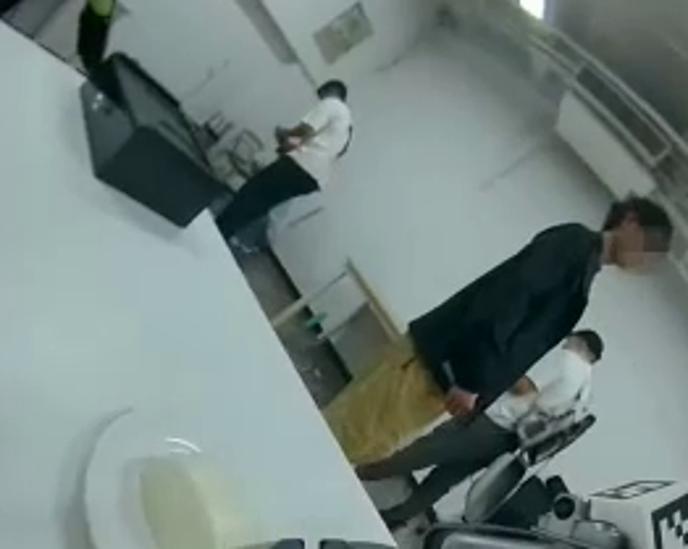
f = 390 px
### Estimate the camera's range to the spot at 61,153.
0.35 m.

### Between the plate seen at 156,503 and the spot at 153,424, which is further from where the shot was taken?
The spot at 153,424.

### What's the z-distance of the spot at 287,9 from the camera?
3.11 m.

